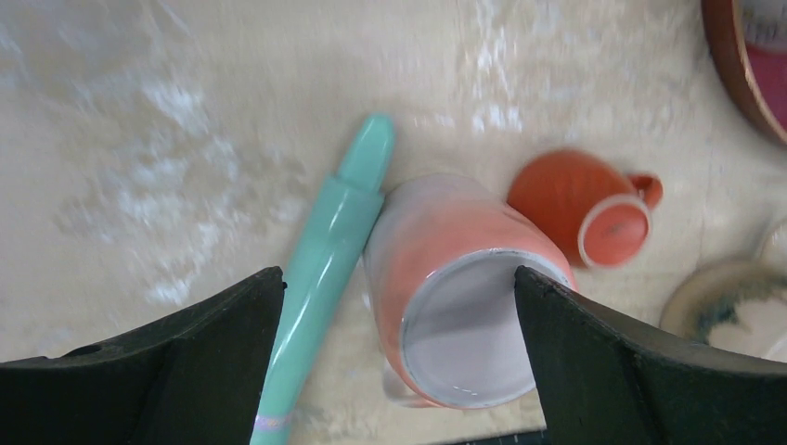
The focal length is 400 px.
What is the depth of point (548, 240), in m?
0.15
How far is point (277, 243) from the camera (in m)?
0.22
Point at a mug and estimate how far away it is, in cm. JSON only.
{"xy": [452, 240], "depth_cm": 14.6}
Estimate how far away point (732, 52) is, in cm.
20.2
